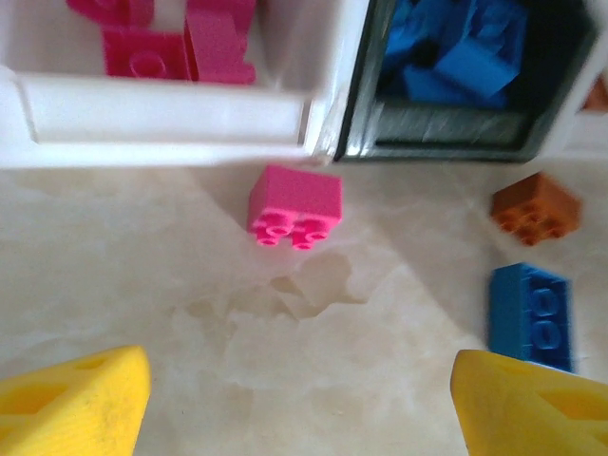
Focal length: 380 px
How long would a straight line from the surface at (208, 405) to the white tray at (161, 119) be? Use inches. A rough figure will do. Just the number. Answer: 4
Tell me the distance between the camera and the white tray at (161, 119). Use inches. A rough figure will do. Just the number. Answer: 5
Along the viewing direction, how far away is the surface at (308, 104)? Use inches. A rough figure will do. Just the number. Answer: 6
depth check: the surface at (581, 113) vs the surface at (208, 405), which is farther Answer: surface at (581, 113)
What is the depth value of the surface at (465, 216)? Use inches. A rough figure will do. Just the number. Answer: 8
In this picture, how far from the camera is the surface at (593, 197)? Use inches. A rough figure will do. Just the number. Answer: 10
